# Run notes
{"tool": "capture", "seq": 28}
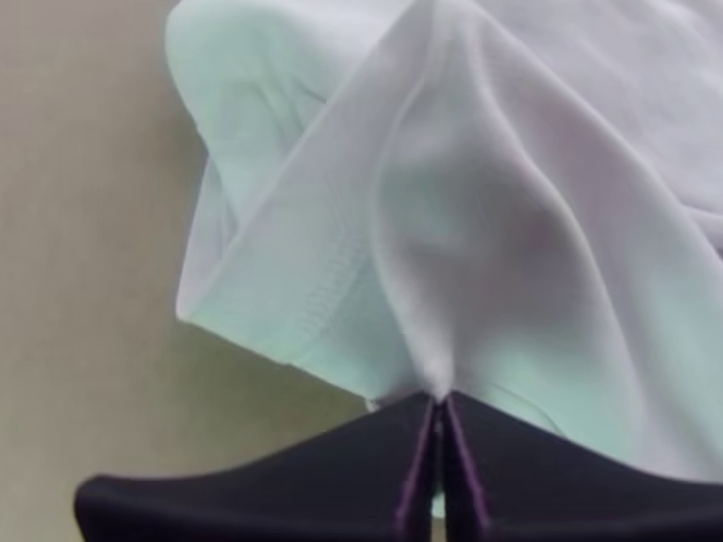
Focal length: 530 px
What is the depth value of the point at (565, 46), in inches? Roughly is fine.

The depth is 6 inches.

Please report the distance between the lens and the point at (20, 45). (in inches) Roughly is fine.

The depth is 5 inches.

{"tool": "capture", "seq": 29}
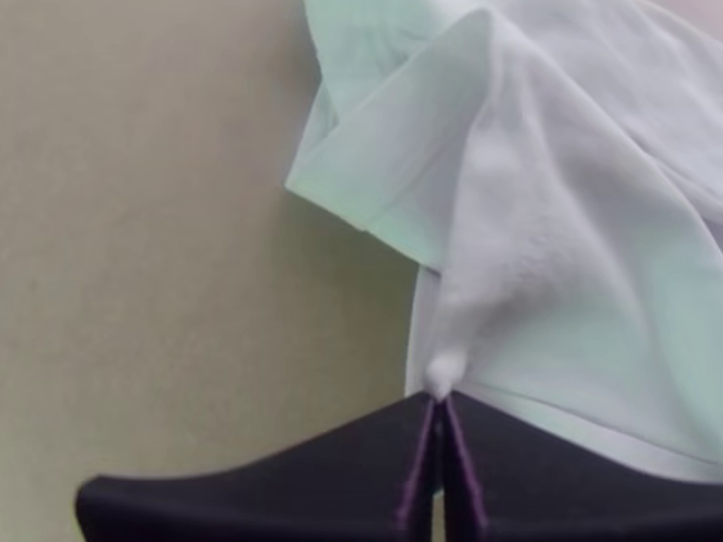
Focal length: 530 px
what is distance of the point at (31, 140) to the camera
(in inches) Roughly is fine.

I'd estimate 6 inches.

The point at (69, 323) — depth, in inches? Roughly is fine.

Close to 6 inches.

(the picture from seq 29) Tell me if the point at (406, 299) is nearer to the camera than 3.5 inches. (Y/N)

N

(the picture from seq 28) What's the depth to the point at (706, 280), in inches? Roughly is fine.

It's roughly 6 inches from the lens.

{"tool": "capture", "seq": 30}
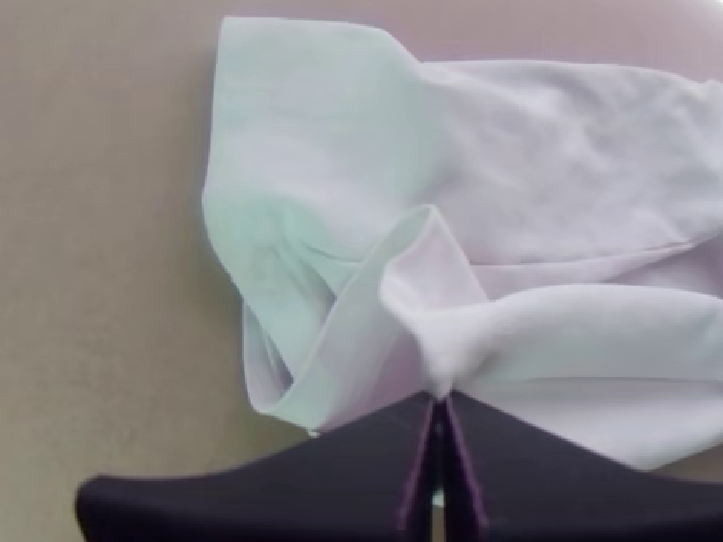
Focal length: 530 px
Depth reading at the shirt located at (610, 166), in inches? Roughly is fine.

11 inches, roughly.

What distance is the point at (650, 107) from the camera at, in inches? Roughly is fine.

The point at (650, 107) sits about 12 inches away.

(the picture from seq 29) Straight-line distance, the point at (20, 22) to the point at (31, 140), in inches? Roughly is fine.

2 inches or so.

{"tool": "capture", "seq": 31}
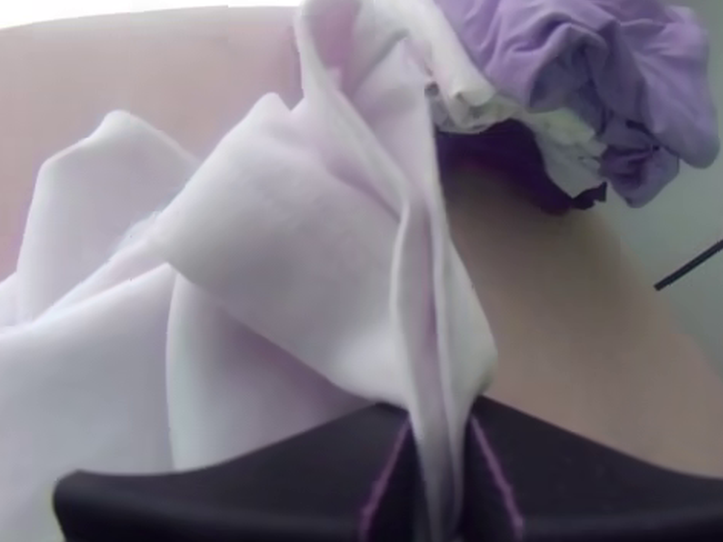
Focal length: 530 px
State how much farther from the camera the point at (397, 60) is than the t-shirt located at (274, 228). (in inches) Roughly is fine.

Approximately 1 inch.

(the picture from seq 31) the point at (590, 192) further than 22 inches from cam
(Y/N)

N

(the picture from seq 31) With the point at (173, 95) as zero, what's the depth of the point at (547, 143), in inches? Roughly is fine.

Close to 4 inches.

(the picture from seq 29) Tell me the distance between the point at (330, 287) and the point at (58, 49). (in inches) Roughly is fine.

It comes to 5 inches.

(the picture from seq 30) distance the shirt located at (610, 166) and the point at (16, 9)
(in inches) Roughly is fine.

The distance is about 13 inches.

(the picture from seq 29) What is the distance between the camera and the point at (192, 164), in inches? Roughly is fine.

Looks like 7 inches.

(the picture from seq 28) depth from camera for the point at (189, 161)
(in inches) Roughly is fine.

Looks like 6 inches.

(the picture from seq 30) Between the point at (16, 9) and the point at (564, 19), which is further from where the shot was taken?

That would be the point at (564, 19).

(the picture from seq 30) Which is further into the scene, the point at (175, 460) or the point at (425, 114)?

The point at (425, 114) is further away.

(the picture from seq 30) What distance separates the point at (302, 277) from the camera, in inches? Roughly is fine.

The point at (302, 277) sits about 8 inches away.

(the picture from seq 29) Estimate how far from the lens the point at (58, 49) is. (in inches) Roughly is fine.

I'd say 6 inches.

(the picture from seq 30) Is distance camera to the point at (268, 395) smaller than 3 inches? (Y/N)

N

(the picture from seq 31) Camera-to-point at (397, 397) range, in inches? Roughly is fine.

4 inches, roughly.

